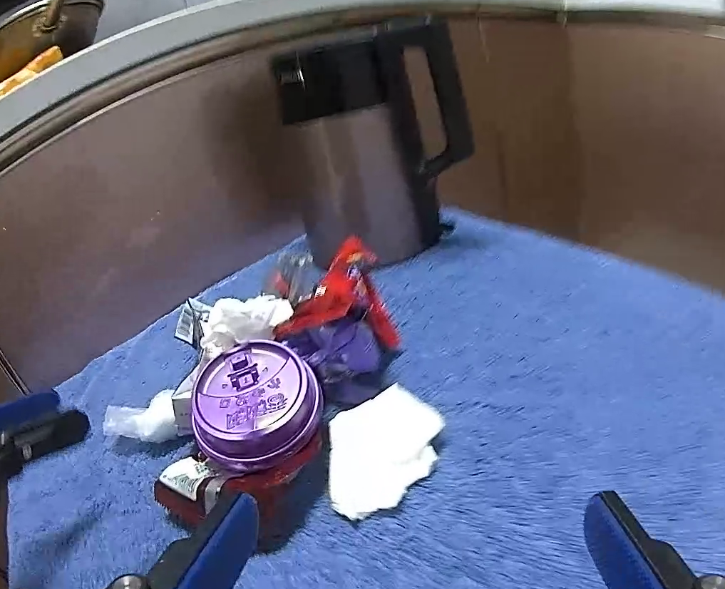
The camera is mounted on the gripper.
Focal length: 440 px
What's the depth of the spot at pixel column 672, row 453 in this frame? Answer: 17.9 centimetres
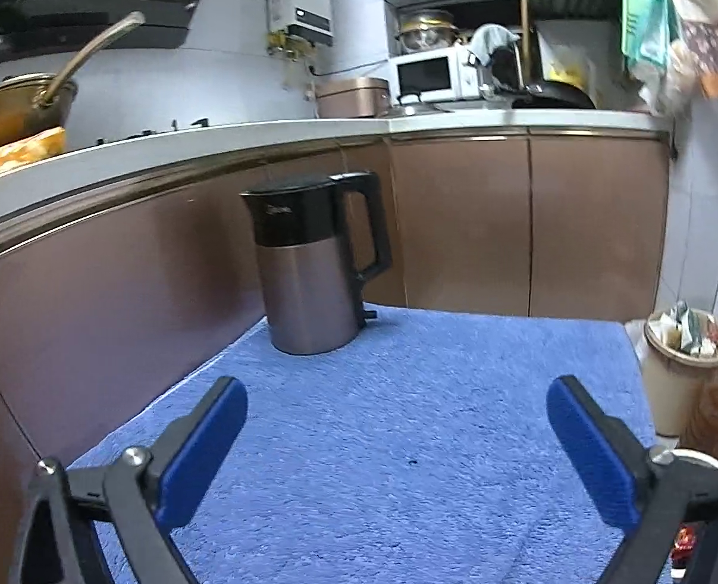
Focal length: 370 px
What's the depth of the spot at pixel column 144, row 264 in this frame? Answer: 43.5 centimetres
